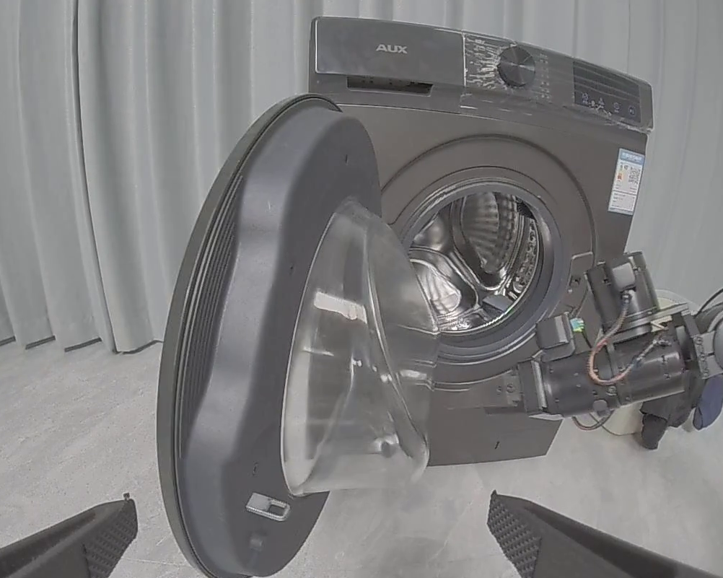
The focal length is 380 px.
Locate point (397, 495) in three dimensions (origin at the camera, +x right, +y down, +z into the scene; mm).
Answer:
(85, 433, 730)

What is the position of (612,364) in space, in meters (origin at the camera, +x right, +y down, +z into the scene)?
(0.214, 0.060, 0.289)

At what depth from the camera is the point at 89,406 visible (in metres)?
0.834

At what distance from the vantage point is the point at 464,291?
3.124ft

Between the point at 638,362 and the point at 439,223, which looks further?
the point at 439,223

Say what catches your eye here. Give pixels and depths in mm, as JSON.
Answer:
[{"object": "machine", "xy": [478, 166], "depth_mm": 566}]

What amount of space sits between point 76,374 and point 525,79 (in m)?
1.347

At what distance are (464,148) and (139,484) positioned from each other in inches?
34.95

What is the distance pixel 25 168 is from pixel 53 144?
0.110 m

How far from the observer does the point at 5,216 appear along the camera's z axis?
2.834 ft

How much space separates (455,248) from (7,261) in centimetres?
137.7

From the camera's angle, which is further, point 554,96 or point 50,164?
point 50,164

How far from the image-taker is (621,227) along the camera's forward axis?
0.628m

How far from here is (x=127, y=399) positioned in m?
0.891

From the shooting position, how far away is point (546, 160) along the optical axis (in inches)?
22.47

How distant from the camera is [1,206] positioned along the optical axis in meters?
0.846

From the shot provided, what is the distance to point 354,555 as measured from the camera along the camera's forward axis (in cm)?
58.7

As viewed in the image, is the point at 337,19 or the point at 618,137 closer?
the point at 337,19
